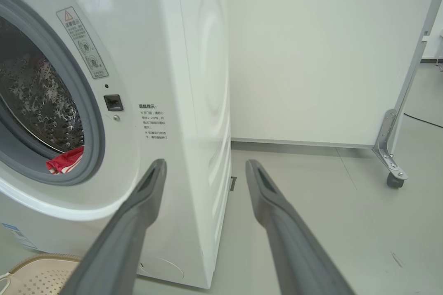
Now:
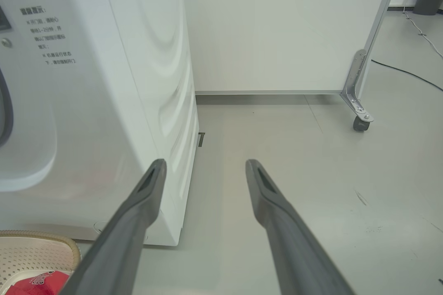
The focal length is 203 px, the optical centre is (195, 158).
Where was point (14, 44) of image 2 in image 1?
[122, 119]
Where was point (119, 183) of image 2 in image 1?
[173, 225]
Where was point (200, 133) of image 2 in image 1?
[232, 177]
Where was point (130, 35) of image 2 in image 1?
[200, 113]
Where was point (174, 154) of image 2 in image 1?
[214, 200]
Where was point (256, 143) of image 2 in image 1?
[287, 191]
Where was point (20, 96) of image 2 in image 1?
[113, 152]
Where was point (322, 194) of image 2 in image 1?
[356, 250]
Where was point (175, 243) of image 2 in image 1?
[208, 286]
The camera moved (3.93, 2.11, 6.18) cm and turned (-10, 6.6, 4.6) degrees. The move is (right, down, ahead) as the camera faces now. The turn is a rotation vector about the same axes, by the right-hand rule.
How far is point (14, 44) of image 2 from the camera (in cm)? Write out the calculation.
In image 1: (122, 119)
Lens distortion: too large to triangulate
Depth by eye ~ 19.2 cm
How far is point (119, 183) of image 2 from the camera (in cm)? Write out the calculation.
In image 1: (173, 225)
Lens distortion: small
Corrected for the turn = (173, 225) rotated by (10, -6.6, -4.6) degrees = (154, 191)
Shift in x = 154 - 119 = 35 px
Pixels from centre = 154 - 195 = -41 px
Depth = (focal length * move right - pixels from centre * move ahead) / shift = (203 * 3.93 - (-41) * 6.18) / 35 = (797.79 - (-253.38)) / 35 = 1051.17 / 35 = 30.0 cm
